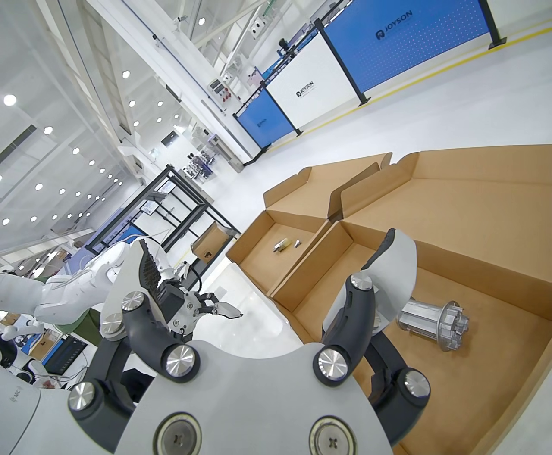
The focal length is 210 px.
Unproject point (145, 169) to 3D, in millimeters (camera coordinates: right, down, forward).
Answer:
(-2829, -976, 4899)

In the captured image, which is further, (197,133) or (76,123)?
(197,133)

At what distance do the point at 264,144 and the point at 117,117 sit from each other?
10.246 feet

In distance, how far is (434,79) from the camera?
6.270 ft

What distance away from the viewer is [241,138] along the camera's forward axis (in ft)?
13.491

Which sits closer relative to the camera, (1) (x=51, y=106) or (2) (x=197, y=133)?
(1) (x=51, y=106)

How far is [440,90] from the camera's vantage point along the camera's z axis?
1719 mm

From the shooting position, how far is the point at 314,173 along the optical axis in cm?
75.5

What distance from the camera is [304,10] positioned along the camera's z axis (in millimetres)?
3589

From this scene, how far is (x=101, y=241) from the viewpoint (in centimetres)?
121.8

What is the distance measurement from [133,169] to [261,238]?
5.239 metres

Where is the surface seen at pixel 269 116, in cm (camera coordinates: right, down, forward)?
(7.2, -177.6, 389.0)

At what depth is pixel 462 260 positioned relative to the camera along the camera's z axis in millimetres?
227

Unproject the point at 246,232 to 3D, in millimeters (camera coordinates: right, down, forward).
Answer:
(-67, 67, 707)

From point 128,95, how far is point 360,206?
17.013ft

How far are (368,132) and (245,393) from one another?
244.5 centimetres

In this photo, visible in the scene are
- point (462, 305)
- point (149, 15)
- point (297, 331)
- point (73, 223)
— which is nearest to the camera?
point (462, 305)

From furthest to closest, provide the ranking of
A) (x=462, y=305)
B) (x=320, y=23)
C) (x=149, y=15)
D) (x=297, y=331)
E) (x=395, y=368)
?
(x=149, y=15)
(x=320, y=23)
(x=297, y=331)
(x=462, y=305)
(x=395, y=368)

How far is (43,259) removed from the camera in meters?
3.982

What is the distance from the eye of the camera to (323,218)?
18.66 inches

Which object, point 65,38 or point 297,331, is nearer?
point 297,331

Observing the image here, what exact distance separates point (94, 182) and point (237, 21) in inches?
186.12

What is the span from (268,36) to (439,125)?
13.455 ft
